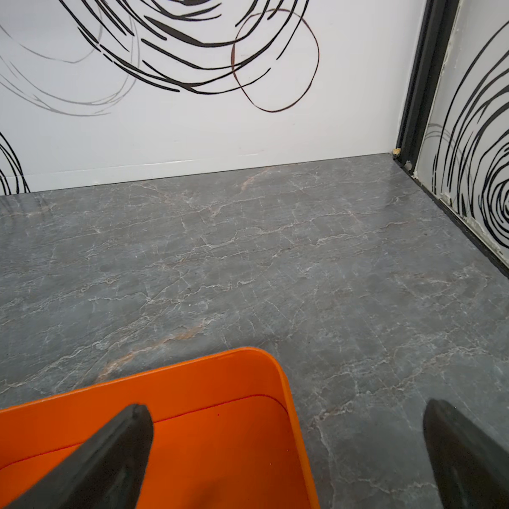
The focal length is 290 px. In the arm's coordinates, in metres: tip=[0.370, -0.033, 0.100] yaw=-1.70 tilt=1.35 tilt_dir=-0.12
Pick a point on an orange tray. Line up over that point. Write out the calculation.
Orange tray: pixel (228, 453)
Going straight down, the gripper lands at: (292, 493)
Error right in the image ≈ -0.037 m
Error up in the image ≈ 0.018 m
Image right, in the arm's axes = (cos(yaw), sin(yaw)) = (cos(-1.70), sin(-1.70)) = (-0.129, -0.992)
Image up, in the arm's axes = (-sin(yaw), cos(yaw)) = (0.992, -0.129)
Move = error right · image right + error up · image up = -0.037 · (-0.129, -0.992) + 0.018 · (0.992, -0.129) = (0.023, 0.034) m
New position = tip + move = (0.370, -0.033) + (0.023, 0.034) = (0.393, 0.001) m
Length of the move = √(0.023² + 0.034²) = 0.041 m
Lined up before moving (within 0.02 m)? 0.041 ≥ 0.02, so no
